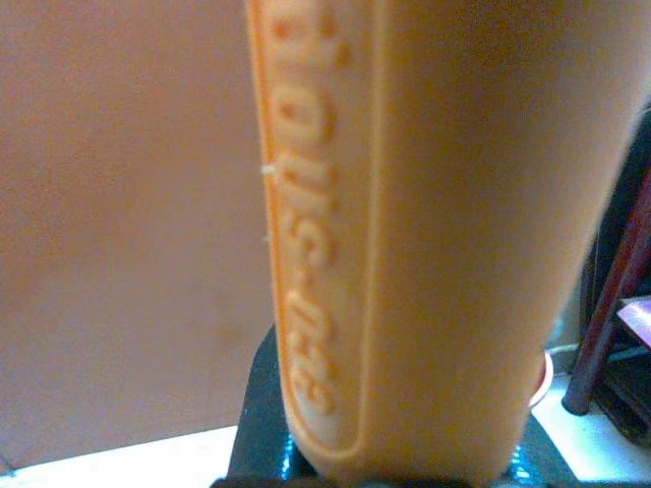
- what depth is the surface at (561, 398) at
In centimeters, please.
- 85.6 cm
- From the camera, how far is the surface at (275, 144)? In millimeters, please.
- 62 mm
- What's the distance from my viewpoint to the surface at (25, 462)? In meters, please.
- 0.847 m
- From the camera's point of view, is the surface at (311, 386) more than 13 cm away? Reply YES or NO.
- NO
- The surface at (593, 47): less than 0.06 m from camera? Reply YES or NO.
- YES
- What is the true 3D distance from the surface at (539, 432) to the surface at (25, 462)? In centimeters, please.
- 109.7 cm
